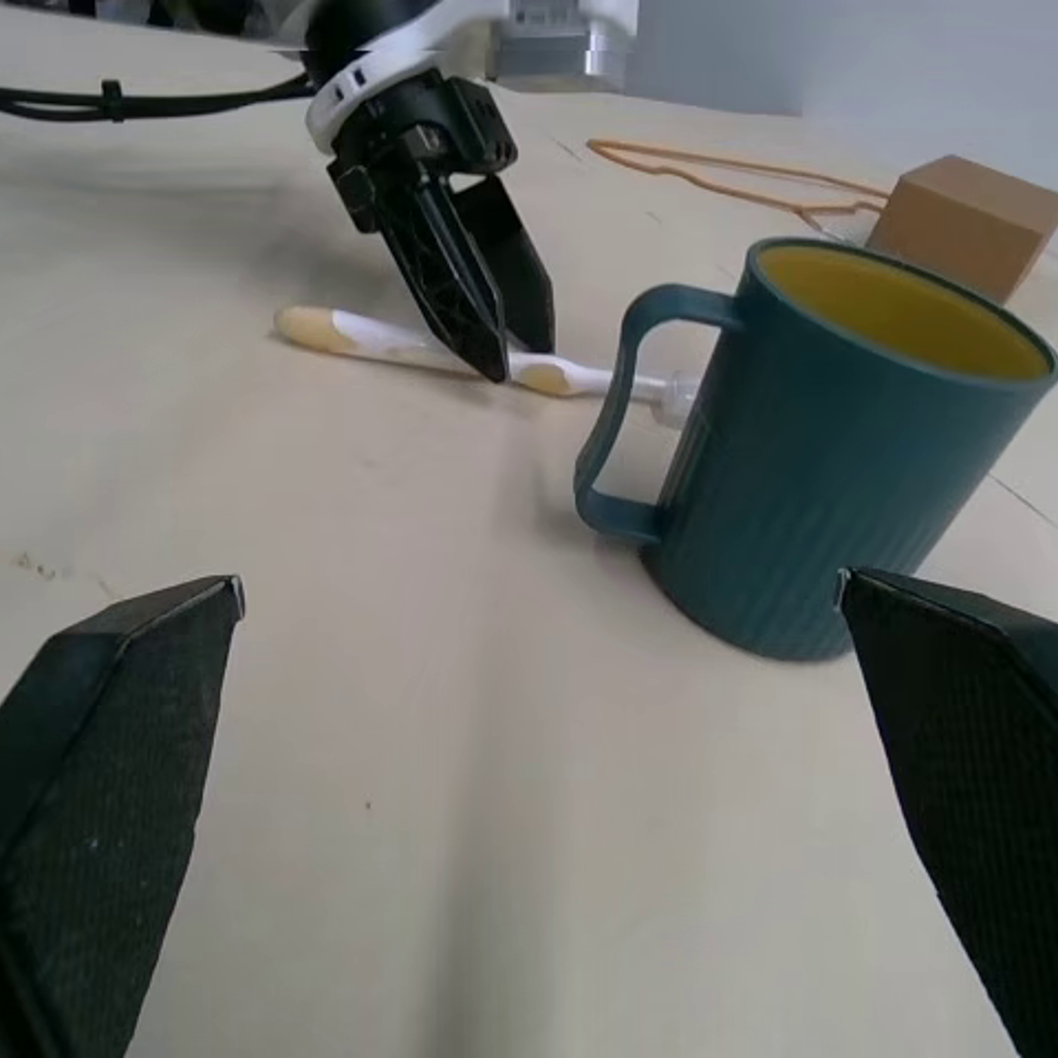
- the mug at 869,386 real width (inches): 3.8
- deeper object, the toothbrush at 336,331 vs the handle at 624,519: toothbrush
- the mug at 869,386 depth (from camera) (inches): 7.5
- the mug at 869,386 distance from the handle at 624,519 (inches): 3.2
